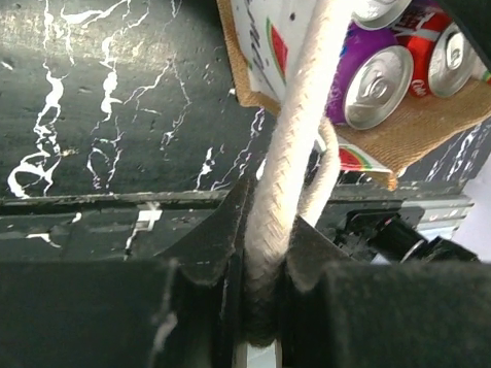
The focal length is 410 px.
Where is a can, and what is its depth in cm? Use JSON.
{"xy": [374, 70], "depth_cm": 22.7}
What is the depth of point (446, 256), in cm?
51.6
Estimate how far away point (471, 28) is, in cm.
19.6
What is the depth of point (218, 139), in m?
0.343
